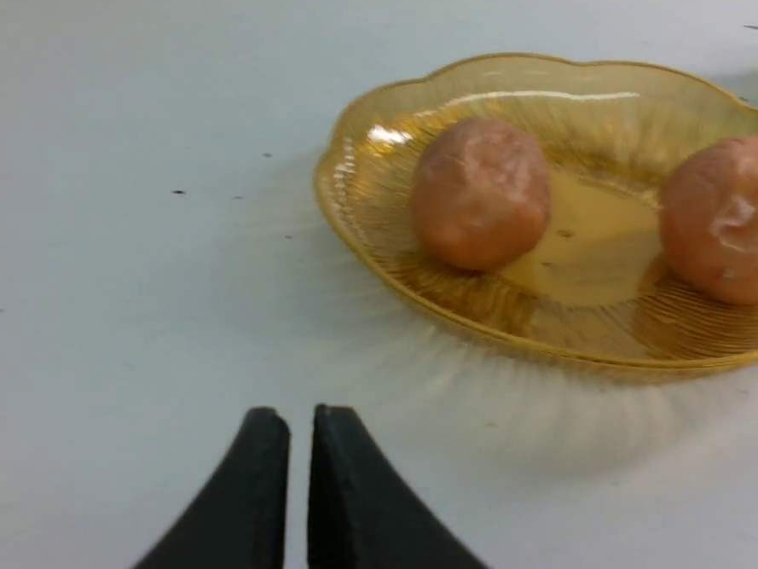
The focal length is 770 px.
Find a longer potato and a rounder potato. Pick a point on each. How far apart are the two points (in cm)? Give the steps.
Longer potato: at (740, 218), depth ≈ 31.5 cm
Rounder potato: at (481, 194), depth ≈ 33.4 cm
Gap in the image plane ≈ 10.1 cm
Depth gap = 33.4 - 31.5 = 1.9 cm
Total distance = sqrt(gap in the image plane^2 + depth gap^2) = sqrt(10.1^2 + 1.9^2) = 10.3 cm
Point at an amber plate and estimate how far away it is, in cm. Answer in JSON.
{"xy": [382, 100], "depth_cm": 44.0}
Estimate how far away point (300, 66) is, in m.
0.560
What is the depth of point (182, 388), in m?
0.332
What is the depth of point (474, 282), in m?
0.371
